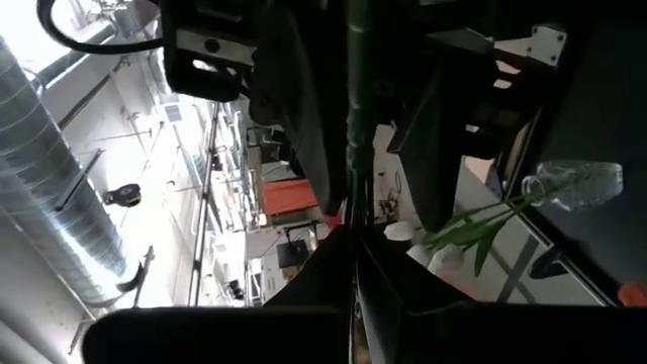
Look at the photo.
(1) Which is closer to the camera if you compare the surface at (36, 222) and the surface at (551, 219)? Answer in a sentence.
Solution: The surface at (551, 219) is closer.
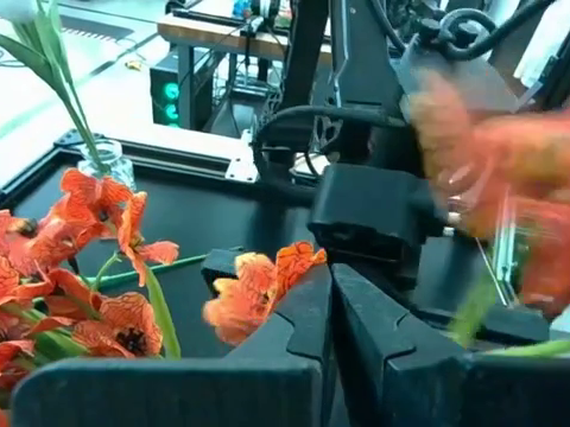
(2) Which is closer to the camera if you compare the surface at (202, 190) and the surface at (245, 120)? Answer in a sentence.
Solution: The surface at (202, 190) is closer.
